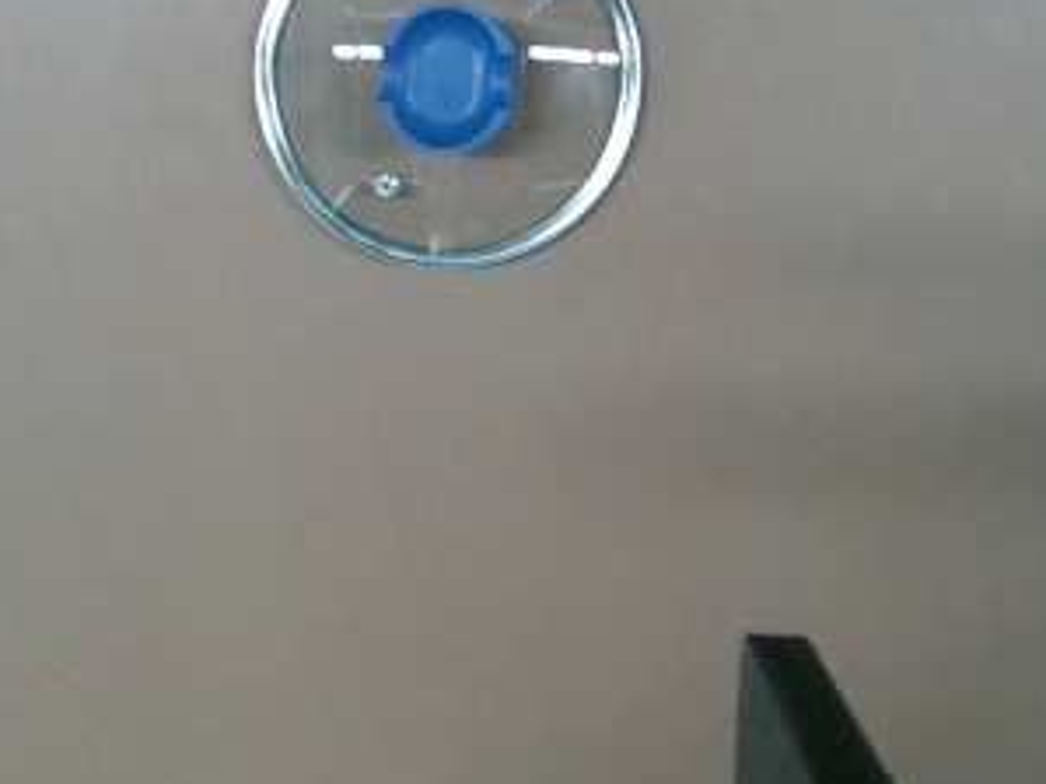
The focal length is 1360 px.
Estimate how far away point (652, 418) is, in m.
0.63
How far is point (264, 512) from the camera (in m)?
0.64
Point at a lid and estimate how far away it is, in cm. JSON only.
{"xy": [453, 47], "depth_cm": 55.7}
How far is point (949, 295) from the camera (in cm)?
61.7
